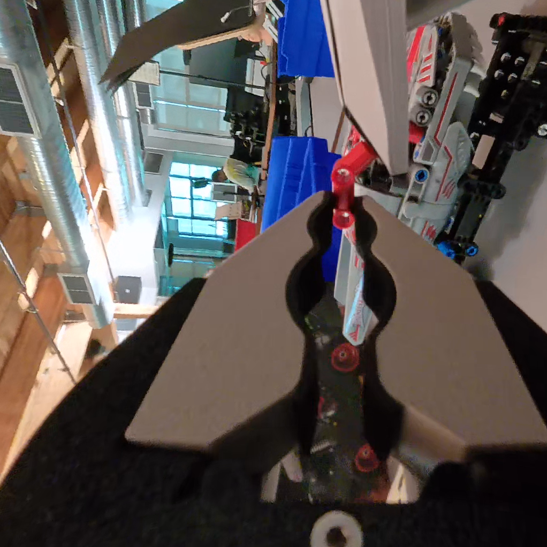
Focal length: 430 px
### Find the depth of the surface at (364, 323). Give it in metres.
0.237 meters.

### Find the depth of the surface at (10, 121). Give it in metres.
3.957 meters.

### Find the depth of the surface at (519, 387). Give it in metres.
0.068 meters.

